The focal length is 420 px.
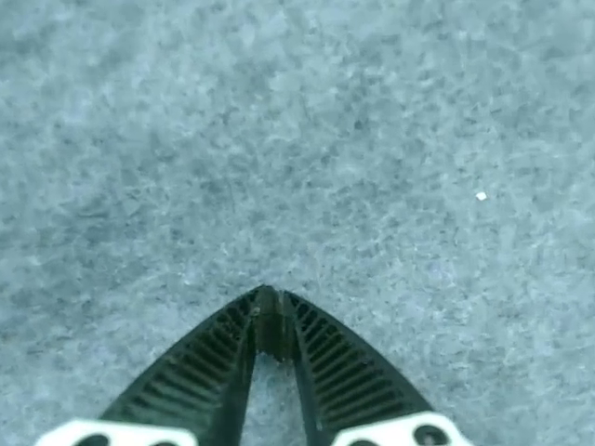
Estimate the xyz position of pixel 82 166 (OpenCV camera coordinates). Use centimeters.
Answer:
(-6.2, -1.5, 11.5)

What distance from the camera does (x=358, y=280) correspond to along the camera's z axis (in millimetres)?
121

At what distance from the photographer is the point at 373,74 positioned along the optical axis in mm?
107

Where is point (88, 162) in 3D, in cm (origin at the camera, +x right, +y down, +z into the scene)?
(-6.0, -1.7, 11.4)

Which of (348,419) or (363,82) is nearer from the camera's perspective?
(348,419)

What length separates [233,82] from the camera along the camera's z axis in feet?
0.358

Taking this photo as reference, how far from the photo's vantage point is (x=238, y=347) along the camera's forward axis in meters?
0.096

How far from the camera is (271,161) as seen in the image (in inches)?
4.44

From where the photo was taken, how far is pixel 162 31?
0.109m

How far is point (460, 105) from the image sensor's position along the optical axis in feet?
0.360

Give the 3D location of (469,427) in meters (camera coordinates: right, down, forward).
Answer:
(0.048, 0.061, 0.125)

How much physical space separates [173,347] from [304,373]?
3.0cm

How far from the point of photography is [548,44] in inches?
4.24

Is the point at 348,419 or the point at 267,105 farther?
the point at 267,105

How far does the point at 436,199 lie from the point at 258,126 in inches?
2.05

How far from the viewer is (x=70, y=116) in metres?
0.113

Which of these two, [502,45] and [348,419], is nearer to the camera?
[348,419]

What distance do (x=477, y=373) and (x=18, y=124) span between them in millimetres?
147

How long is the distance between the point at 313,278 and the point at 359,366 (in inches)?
1.35

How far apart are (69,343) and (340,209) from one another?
0.091 meters
